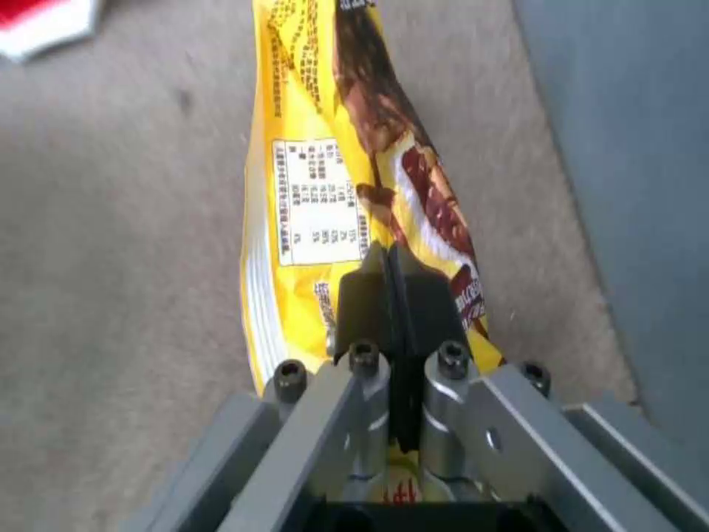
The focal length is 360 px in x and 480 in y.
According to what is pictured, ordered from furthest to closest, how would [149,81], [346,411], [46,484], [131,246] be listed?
1. [149,81]
2. [131,246]
3. [46,484]
4. [346,411]

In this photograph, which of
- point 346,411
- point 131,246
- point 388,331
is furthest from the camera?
point 131,246

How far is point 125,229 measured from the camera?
24.3 centimetres

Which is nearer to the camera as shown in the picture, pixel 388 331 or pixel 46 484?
pixel 388 331

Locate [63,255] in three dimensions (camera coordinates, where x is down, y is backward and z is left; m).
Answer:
(-0.003, -0.236, 0.193)

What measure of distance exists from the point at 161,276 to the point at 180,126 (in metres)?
0.095

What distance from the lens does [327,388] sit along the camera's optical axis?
0.084 meters

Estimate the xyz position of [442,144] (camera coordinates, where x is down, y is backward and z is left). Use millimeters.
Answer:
(-65, -262, -64)

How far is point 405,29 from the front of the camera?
30.5cm

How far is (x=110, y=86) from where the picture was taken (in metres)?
0.288

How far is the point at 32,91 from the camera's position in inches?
11.37

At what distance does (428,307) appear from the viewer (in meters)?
0.115

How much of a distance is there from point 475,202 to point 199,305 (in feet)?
0.617

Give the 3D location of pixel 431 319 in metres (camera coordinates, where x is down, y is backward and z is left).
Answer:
(0.013, -0.112, -0.024)

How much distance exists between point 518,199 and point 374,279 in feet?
0.533

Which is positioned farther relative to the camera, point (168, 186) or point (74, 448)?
point (168, 186)

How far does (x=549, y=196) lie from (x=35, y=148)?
37.6 centimetres

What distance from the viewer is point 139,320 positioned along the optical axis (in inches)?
8.65

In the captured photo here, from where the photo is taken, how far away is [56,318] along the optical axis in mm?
221

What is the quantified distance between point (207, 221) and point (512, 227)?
8.08 inches

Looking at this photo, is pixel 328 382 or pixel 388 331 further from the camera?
pixel 388 331

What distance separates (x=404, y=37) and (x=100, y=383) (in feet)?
0.943

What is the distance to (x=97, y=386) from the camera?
0.676 ft
